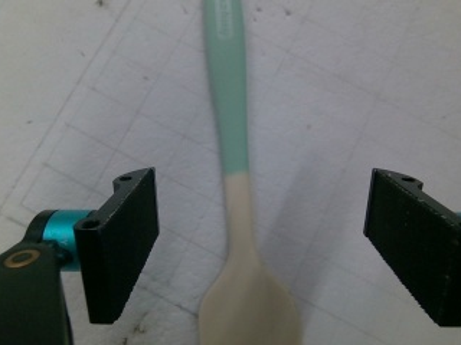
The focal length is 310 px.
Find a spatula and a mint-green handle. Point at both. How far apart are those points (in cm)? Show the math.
Spatula: at (248, 316), depth ≈ 12.9 cm
Mint-green handle: at (224, 26), depth ≈ 14.7 cm
Offset in the image plane ≈ 13.0 cm
Depth offset = 14.7 − 12.9 = 1.8 cm
Distance = √(offset in the image plane² + depth offset²) = √(13.0² + 1.8²) = 13.1 cm
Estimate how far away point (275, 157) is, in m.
0.140
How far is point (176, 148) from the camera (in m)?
0.139
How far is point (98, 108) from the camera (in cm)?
13.9
